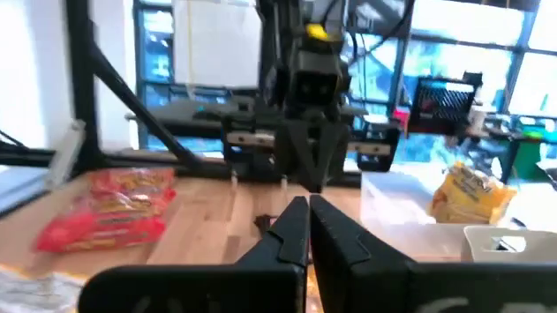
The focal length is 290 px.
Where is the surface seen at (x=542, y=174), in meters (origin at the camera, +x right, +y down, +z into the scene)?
(3.619, 0.241, 3.844)

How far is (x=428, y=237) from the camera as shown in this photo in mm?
365

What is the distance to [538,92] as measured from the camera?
3.710 meters

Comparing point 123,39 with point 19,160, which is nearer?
point 19,160

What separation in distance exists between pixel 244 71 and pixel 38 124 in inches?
79.44

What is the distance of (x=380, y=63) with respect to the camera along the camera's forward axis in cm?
354.1

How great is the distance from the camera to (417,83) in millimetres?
2218

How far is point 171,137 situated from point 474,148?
3.877m

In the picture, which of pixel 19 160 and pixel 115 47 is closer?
pixel 19 160

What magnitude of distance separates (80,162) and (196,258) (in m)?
0.398

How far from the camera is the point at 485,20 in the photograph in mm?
3448

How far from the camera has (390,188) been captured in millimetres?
653

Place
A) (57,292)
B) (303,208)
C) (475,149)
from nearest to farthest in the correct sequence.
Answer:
(303,208)
(57,292)
(475,149)

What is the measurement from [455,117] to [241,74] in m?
2.069

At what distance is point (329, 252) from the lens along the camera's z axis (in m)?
0.073

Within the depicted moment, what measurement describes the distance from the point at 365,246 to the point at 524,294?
3.3cm

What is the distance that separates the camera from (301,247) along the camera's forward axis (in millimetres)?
66

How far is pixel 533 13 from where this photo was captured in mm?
3444

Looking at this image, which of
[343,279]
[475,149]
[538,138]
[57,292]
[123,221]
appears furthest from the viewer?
[475,149]

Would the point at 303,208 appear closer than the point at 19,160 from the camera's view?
Yes

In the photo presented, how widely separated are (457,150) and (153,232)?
390.3cm

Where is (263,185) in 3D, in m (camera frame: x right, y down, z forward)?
(-0.032, 0.062, 0.616)

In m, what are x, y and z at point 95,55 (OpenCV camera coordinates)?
(-0.343, -0.189, 0.537)
